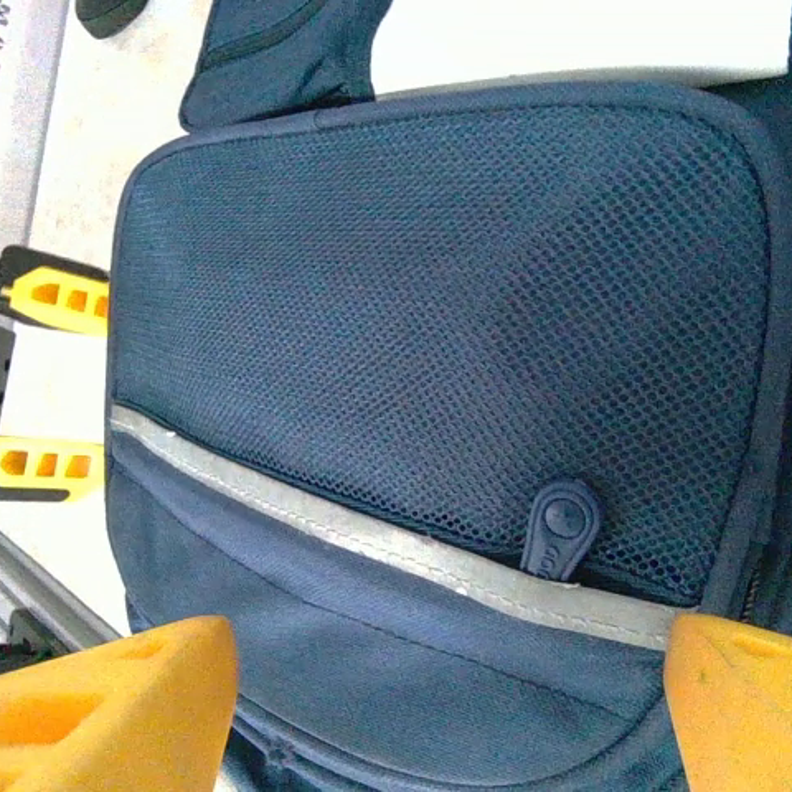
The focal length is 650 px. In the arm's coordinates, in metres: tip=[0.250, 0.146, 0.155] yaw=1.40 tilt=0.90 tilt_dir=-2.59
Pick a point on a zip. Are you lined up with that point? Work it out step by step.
Zip: at (279, 32)
Going straight down, the gripper lands at: (593, 614)
Error right in the picture: about -0.097 m
Error up in the picture: about 0.176 m
Picture right, in the arm's axes = (cos(yaw), sin(yaw)) = (cos(1.40), sin(1.40)) = (0.170, 0.985)
Picture up, in the arm's axes = (-sin(yaw), cos(yaw)) = (-0.985, 0.170)
Move = error right * picture right + error up * picture up = -0.097 * (0.170, 0.985) + 0.176 * (-0.985, 0.170) = (-0.190, -0.066) m
New position = tip + move = (0.250, 0.146) + (-0.190, -0.066) = (0.060, 0.080) m
Length of the move = sqrt((-0.190)^2 + (-0.066)^2) = 0.201 m
Lined up (within 0.02 m)? 0.201 >= 0.02, so no
